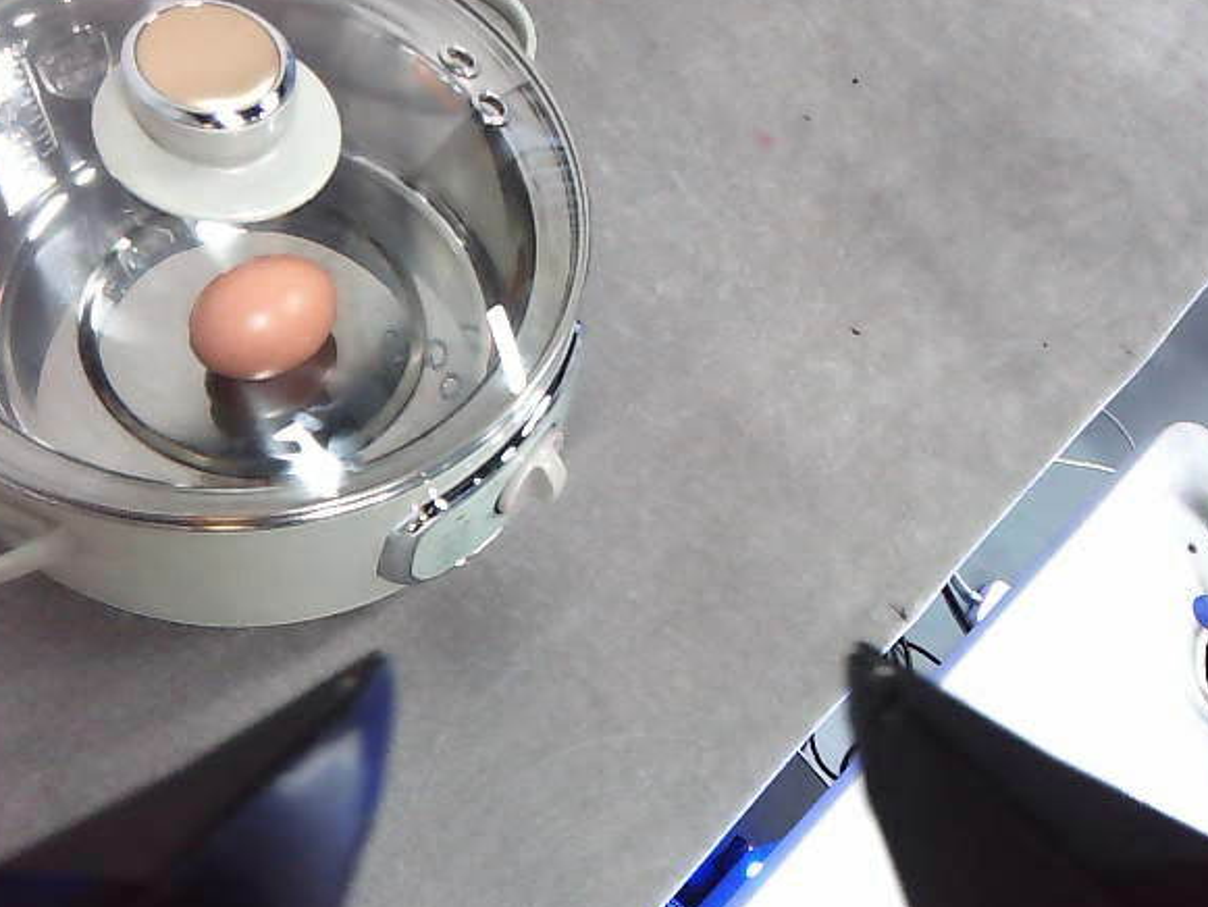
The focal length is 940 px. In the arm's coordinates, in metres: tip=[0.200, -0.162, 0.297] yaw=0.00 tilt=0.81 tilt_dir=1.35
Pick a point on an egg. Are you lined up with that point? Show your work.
Egg: at (260, 319)
Spot straight below the gripper: (466, 834)
Error right in the image ≈ -0.092 m
Error up in the image ≈ 0.172 m
Image right, in the arm's axes = (cos(yaw), sin(yaw)) = (cos(0.00), sin(0.00)) = (1.000, 0.000)
Image up, in the arm's axes = (-sin(yaw), cos(yaw)) = (0.000, 1.000)
Move = error right × image right + error up × image up = -0.092 × (1.000, 0.000) + 0.172 × (0.000, 1.000) = (-0.092, 0.172) m
Goal = tip + move = (0.200, -0.162) + (-0.092, 0.172) = (0.108, 0.010) m
Length of the move = √((-0.092)² + 0.172²) = 0.195 m
Lined up (within 0.02 m)? 0.195 ≥ 0.02, so no
